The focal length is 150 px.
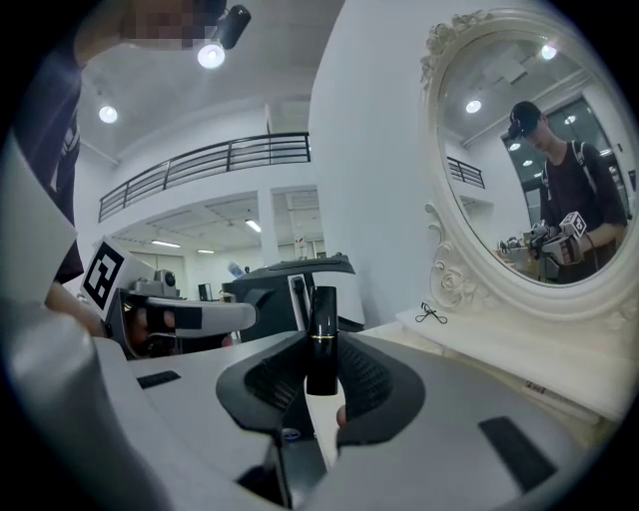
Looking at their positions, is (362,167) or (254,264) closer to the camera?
(362,167)

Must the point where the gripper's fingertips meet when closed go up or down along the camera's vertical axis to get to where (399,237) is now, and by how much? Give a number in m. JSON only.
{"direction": "up", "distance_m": 0.145}

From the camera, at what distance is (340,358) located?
9.7 centimetres

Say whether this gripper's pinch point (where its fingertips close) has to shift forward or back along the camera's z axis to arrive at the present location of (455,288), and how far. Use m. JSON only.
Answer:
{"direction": "forward", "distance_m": 0.214}

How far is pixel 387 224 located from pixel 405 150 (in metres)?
0.331

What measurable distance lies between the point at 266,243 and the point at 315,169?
5.016 feet

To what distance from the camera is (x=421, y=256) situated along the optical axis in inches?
19.47

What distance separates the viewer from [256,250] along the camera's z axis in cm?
438.7

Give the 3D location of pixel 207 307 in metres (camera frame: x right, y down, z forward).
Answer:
(-0.101, 0.043, 0.109)

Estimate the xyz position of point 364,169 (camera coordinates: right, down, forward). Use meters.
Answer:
(0.240, -0.514, 0.780)

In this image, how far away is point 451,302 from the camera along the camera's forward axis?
34.2cm

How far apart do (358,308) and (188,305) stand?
0.787 meters

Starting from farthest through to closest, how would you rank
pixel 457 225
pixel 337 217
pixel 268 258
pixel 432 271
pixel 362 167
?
pixel 268 258
pixel 337 217
pixel 362 167
pixel 432 271
pixel 457 225

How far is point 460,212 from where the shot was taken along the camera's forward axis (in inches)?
11.99

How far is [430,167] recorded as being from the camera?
1.127 feet

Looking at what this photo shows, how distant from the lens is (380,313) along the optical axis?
2.829 feet

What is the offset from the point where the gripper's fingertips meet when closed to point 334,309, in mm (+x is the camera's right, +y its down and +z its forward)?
(16, -14, 3)

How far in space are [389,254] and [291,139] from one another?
321.3 centimetres

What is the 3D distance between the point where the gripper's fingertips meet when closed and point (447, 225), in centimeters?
42.9

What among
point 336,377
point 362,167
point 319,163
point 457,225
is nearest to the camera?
point 336,377

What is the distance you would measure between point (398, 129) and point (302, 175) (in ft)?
7.503

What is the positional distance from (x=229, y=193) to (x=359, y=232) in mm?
2392

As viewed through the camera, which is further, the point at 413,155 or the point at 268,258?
the point at 268,258

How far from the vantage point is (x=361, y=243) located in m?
1.014

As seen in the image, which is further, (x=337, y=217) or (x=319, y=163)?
(x=319, y=163)

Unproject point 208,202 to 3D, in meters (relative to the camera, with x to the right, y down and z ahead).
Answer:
(-2.082, -1.019, 2.258)

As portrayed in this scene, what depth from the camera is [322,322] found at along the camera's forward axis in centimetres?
10.5
